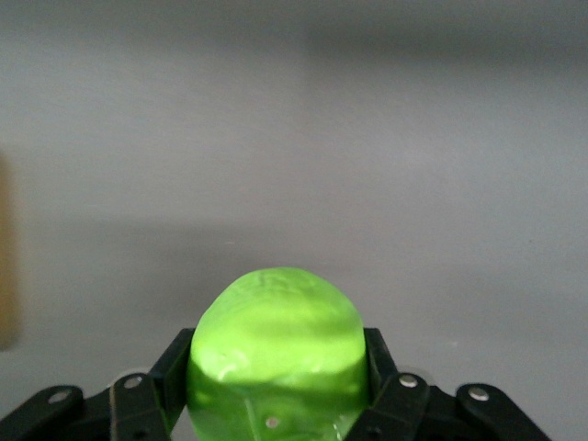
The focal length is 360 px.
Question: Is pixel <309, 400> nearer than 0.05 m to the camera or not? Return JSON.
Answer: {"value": false}

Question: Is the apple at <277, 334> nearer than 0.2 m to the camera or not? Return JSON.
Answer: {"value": true}

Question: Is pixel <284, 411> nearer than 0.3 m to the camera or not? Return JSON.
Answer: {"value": true}

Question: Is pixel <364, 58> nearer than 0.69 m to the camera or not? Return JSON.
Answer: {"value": true}

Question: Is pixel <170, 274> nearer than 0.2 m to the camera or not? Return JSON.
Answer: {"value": false}

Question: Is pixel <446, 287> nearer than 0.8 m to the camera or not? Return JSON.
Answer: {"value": true}

